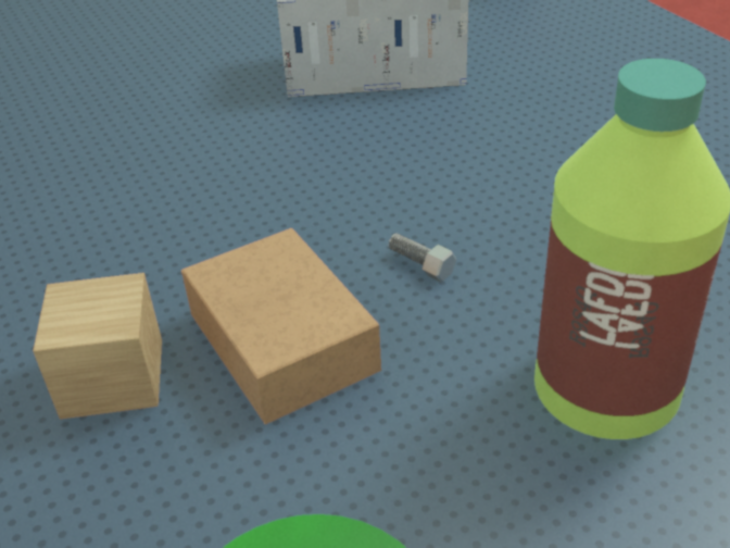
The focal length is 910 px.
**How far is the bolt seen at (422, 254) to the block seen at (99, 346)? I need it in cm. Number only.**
17.5

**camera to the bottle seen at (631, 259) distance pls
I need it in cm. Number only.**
33.4

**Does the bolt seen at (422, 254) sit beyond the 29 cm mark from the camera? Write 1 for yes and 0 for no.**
1

